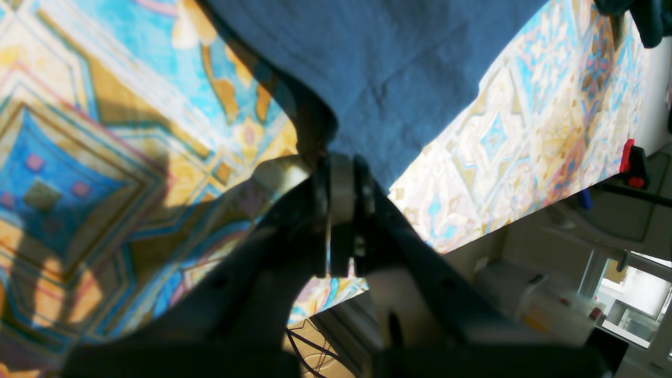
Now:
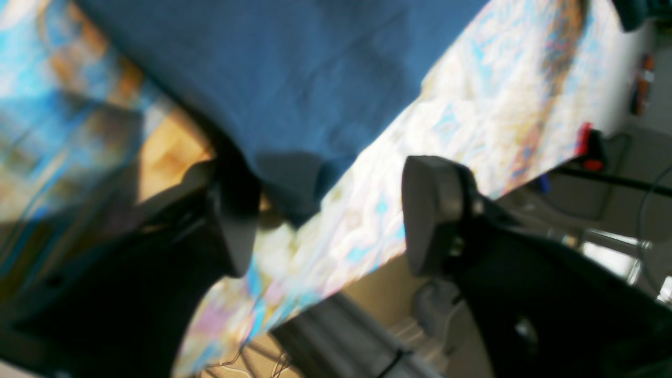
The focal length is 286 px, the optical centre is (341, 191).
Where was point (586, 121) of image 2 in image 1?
[629, 138]
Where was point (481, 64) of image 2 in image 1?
[529, 82]
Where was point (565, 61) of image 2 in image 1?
[606, 79]
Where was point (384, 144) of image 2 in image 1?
[441, 151]
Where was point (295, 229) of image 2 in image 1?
hidden
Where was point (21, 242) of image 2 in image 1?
[190, 210]
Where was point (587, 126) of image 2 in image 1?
[630, 142]
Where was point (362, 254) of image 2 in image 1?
hidden
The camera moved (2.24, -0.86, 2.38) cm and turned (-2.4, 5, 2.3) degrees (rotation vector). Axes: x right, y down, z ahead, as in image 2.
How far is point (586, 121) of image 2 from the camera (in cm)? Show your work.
Same point in image 1: (629, 138)
Lens distortion: small
With the camera's turn undone = (629, 138) rotated by (2.4, -5, -2.3) degrees = (583, 120)
Disparity in x = 583 - 586 = -3 px, too small to triangulate
Depth by eye ≈ 49.6 cm
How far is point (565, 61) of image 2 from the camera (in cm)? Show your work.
Same point in image 1: (606, 79)
Lens distortion: small
With the camera's turn undone = (606, 79) rotated by (2.4, -5, -2.3) degrees = (562, 64)
Disparity in x = 562 - 565 = -3 px, too small to triangulate
Depth by eye ≈ 33.4 cm
